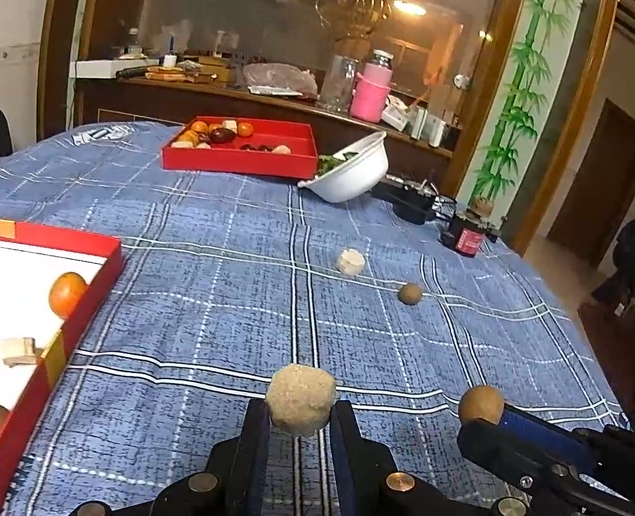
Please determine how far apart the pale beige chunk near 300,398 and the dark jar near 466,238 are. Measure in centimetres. Straight line: 45.6 cm.
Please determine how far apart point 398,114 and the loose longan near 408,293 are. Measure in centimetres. Straight line: 69.8 cm.
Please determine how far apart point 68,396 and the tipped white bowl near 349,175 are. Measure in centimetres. Straight line: 40.0 cm.
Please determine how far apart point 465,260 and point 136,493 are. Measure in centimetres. Straight line: 47.2 cm.
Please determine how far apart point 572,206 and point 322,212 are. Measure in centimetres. Straight line: 430.5 cm.
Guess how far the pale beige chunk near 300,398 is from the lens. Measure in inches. I'd say 4.4 in.
